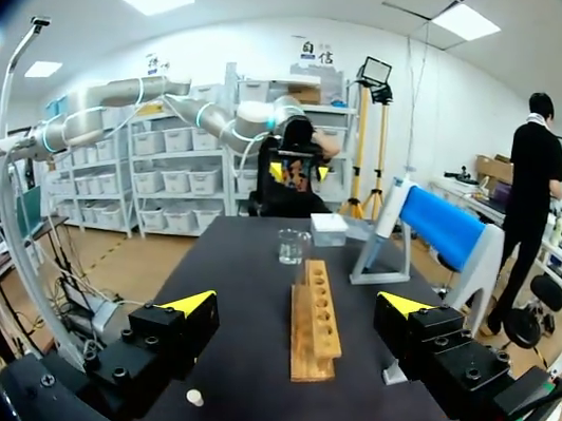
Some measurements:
Q1. What's the camera depth reading for the rack at [315, 320]? Round it.
A1. 0.3 metres

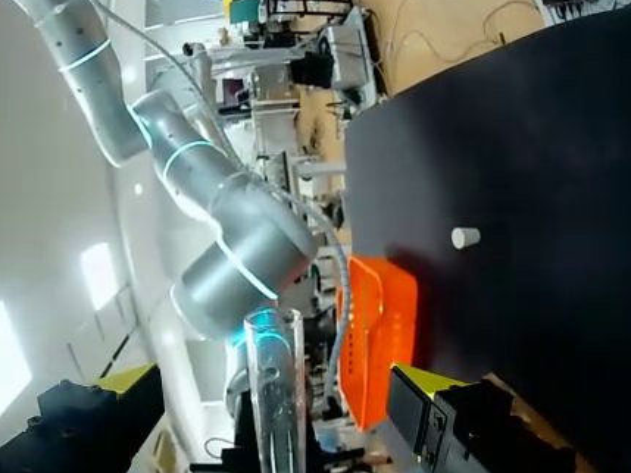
Q2. What's the camera depth reading for the spot at pixel [161, 301]? Round it.
A2. 4.3 metres

